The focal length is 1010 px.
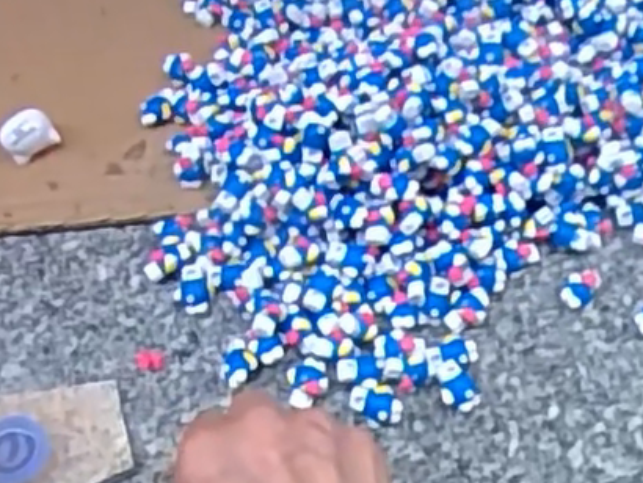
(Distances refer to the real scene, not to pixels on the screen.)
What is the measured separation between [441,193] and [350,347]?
0.084 m

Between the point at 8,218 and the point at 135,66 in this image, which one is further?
the point at 135,66

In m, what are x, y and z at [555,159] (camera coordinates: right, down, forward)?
(0.110, -0.039, 0.470)

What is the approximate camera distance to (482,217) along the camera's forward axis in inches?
18.37

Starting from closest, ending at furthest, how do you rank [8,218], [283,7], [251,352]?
[251,352]
[8,218]
[283,7]

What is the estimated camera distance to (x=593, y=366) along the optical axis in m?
0.448

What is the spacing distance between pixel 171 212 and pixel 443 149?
5.40 inches

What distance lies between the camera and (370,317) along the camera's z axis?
1.491 feet

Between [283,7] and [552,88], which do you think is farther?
[283,7]

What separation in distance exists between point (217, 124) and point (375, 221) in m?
0.108

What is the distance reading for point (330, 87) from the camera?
503 mm

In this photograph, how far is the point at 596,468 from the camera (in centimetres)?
42.1

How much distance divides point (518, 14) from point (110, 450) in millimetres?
290

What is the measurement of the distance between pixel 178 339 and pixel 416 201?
12.6 cm

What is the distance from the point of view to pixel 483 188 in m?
0.467

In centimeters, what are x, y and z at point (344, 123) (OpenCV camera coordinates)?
(1.1, -5.7, 48.6)

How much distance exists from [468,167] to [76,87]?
0.228 metres

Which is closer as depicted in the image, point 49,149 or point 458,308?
point 458,308

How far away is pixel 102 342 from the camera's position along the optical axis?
0.468 metres

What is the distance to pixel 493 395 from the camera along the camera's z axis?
44.1 centimetres

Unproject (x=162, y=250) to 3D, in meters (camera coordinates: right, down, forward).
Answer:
(-0.076, 0.004, 0.484)

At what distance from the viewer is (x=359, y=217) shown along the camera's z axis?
460 mm

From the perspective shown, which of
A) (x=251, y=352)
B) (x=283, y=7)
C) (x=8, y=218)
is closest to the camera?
(x=251, y=352)
